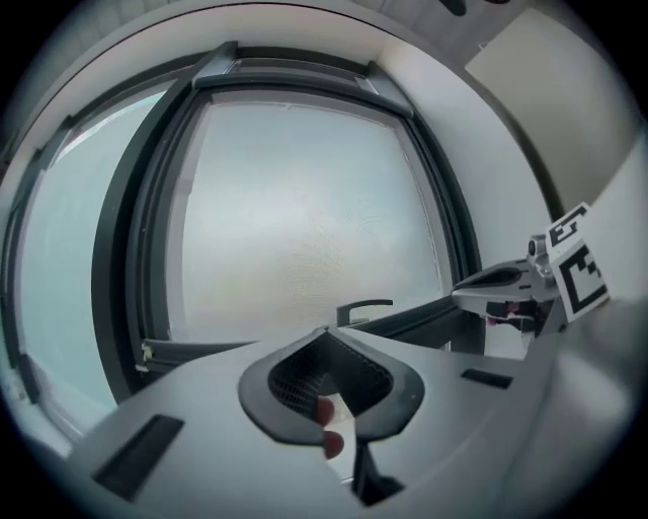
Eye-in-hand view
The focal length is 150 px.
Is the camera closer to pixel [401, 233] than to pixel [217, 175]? Nope
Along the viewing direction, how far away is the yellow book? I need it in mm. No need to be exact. Not found
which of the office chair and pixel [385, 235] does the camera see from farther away Not in frame
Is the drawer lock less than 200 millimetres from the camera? Not in frame
